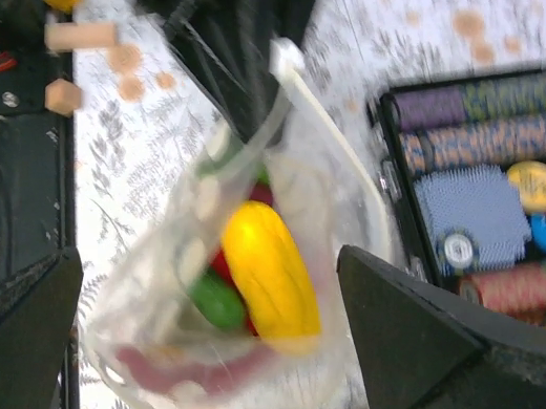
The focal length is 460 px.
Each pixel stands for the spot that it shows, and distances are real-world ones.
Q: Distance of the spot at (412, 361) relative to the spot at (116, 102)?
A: 0.447 m
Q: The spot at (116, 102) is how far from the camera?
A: 0.473 m
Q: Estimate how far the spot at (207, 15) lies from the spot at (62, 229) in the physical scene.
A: 0.300 m
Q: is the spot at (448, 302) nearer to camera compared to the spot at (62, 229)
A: Yes
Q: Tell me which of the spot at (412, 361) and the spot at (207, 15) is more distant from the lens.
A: The spot at (207, 15)
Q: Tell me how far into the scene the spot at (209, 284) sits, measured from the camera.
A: 0.305 m
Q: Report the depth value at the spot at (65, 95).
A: 0.447 m
